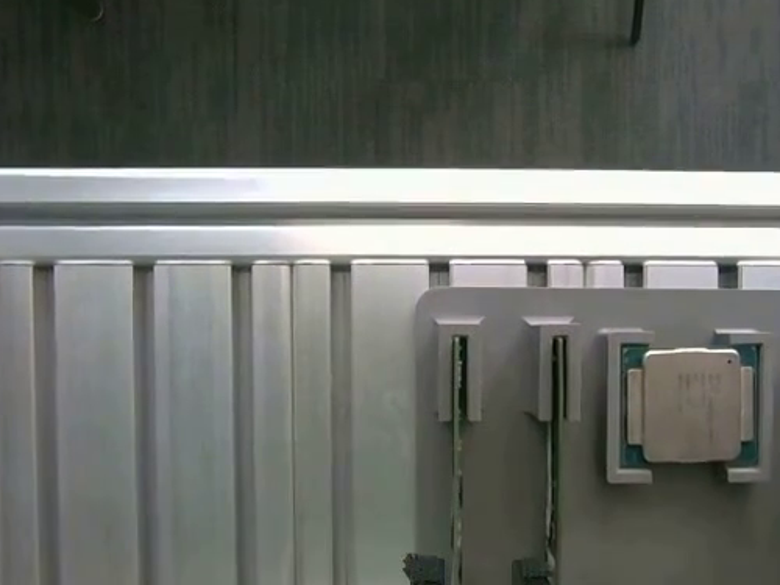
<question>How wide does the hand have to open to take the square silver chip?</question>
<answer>0.038 m.</answer>
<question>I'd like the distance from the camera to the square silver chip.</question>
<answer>0.232 m.</answer>
